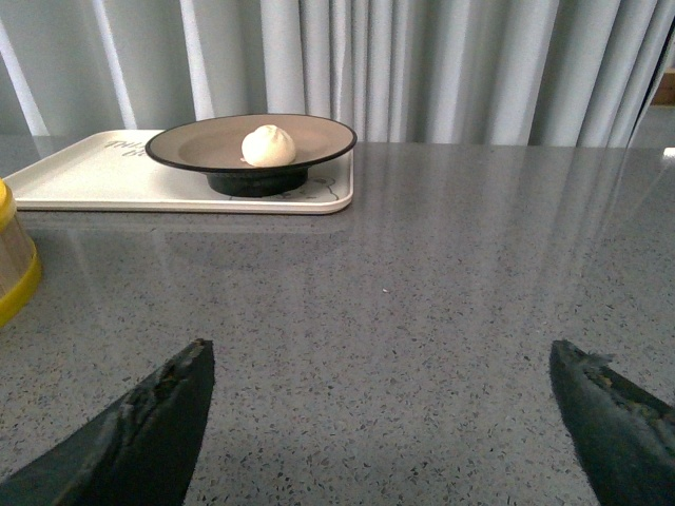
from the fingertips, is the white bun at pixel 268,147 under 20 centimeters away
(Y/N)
N.
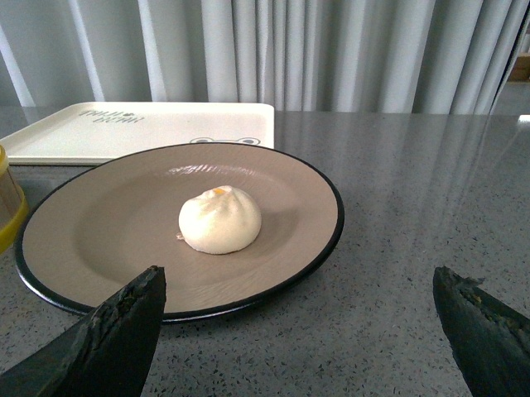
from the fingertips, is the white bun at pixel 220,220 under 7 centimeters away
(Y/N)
N.
